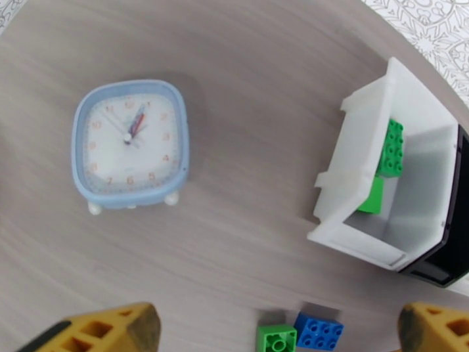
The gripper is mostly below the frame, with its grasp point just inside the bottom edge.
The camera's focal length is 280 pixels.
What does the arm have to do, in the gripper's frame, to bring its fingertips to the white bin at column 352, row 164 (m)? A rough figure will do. right 0.06 metres / up 0.00 metres / forward 0.15 metres
